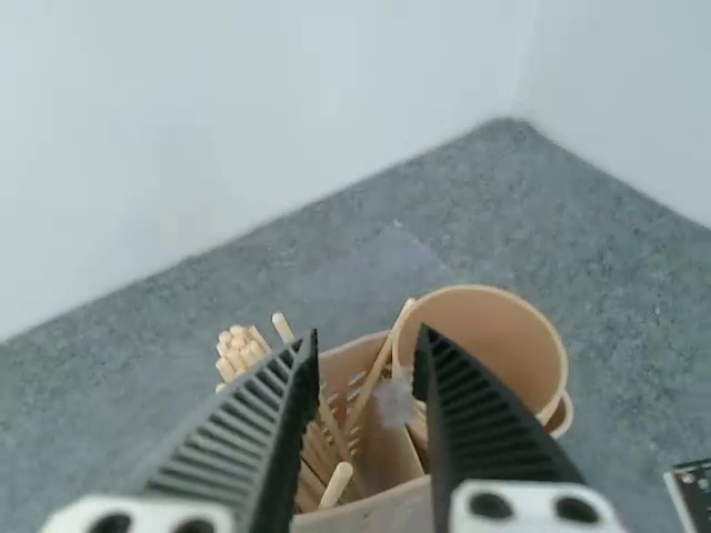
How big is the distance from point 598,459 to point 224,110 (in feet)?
1.369

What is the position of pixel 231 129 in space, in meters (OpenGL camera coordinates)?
(-0.112, 0.125, -0.459)

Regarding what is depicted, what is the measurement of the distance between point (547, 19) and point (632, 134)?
0.582 feet

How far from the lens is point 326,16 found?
45.2 cm

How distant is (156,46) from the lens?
377mm

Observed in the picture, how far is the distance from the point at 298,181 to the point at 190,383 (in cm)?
24.3

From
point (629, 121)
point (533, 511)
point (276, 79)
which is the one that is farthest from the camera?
point (629, 121)

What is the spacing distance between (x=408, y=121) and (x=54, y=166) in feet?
1.245

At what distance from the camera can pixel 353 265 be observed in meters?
0.513

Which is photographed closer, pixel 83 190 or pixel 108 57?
pixel 108 57

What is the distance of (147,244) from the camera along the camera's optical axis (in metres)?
0.474

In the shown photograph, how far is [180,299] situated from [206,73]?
0.670 ft

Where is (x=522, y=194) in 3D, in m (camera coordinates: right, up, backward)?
(0.203, 0.086, -0.604)

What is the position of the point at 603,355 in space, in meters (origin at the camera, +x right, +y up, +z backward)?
(0.221, -0.079, -0.446)

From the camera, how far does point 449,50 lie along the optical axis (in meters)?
0.577

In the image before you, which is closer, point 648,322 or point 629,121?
point 648,322

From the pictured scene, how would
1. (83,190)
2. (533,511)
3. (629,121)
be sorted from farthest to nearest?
(629,121) > (83,190) > (533,511)

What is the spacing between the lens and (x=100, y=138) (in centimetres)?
39.1

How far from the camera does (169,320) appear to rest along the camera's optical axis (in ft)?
1.505

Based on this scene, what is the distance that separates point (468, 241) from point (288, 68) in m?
0.254

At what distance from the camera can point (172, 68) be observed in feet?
1.295

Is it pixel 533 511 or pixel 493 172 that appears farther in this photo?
pixel 493 172

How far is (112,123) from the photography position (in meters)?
0.390
